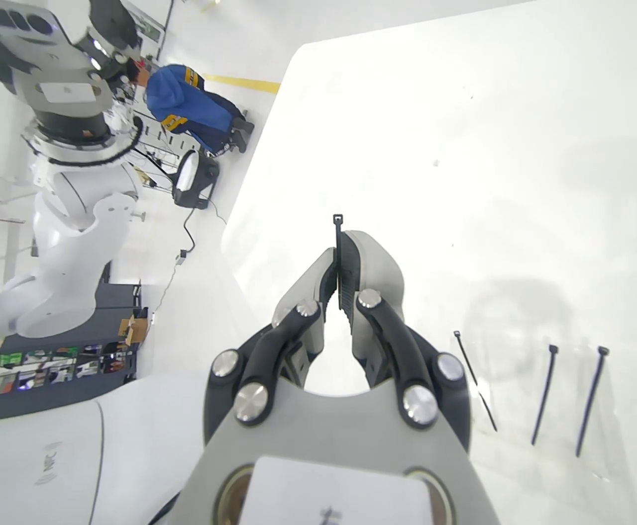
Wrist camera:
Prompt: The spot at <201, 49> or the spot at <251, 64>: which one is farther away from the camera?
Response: the spot at <201, 49>

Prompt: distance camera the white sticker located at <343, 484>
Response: about 0.05 m

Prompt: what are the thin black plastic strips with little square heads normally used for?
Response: bundling cables or fastening things together

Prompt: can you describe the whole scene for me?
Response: a grey and black robot gripper is holding a black zip tie over a white table, with three more zip ties lying off to the right. on the left there's a white robot arm, and behind it you can see a bright floor with a blue and yellow garment and some cables.

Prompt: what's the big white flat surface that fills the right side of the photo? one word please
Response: table

